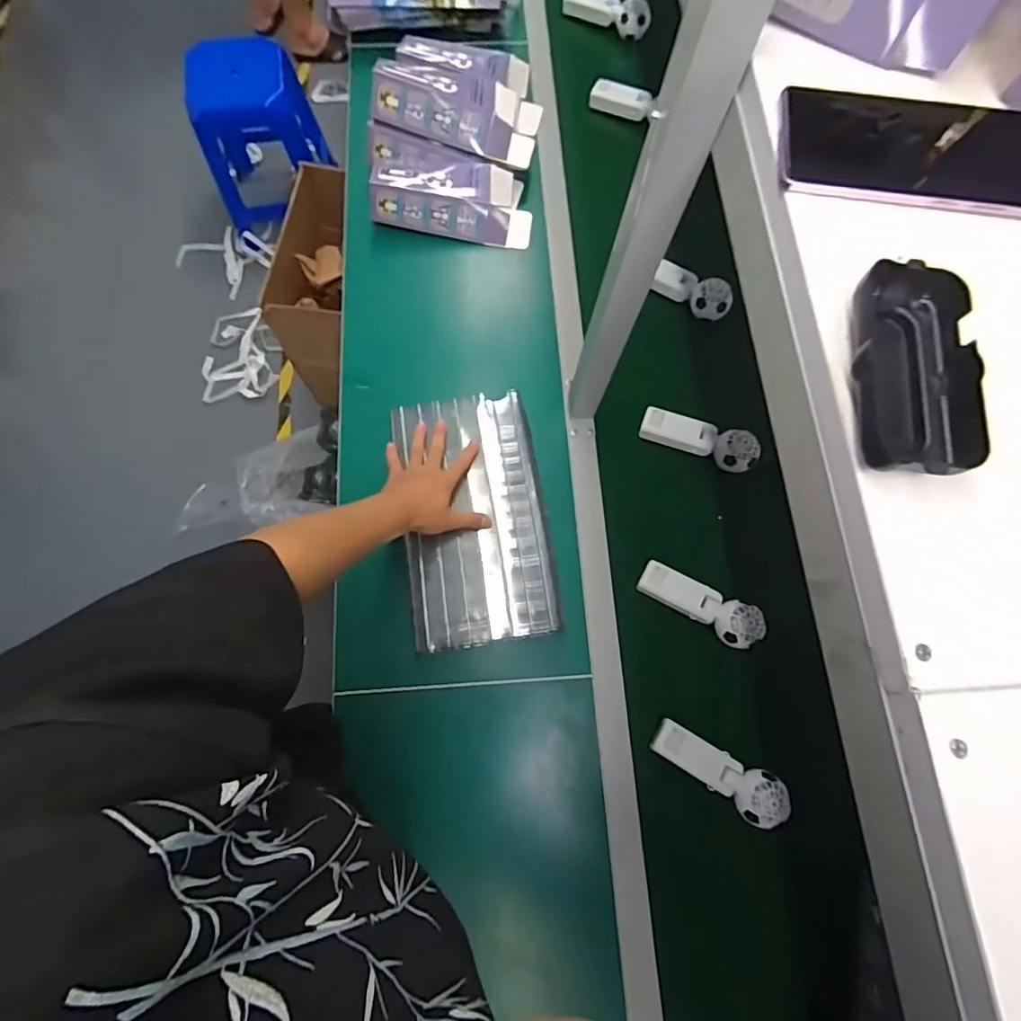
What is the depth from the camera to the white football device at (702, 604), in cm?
73.3
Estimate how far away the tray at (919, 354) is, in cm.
27.4
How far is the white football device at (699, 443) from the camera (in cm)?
80.4
